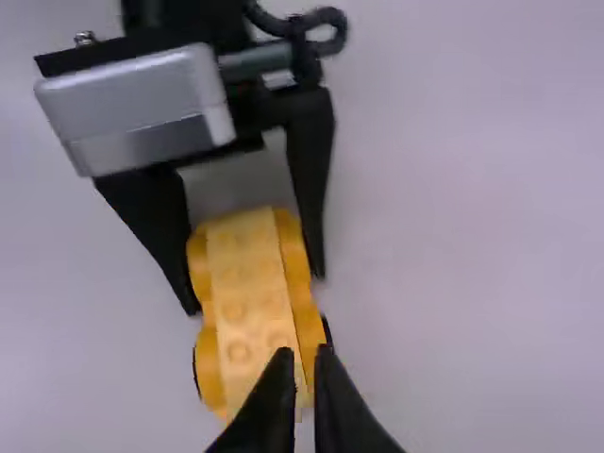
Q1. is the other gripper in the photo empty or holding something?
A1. it has something between its two fingers.

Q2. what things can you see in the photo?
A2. a yellow toy-like object, a black and silver robot gripper with a cable, dark gripper tips at the bottom edge and a pale surface

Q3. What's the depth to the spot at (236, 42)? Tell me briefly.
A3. That's 15 centimetres.

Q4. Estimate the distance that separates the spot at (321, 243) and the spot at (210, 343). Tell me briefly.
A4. 7 centimetres

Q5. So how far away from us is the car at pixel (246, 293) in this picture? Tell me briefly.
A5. Approximately 16 centimetres.

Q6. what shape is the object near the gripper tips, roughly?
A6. long with rounded bulges along its sides

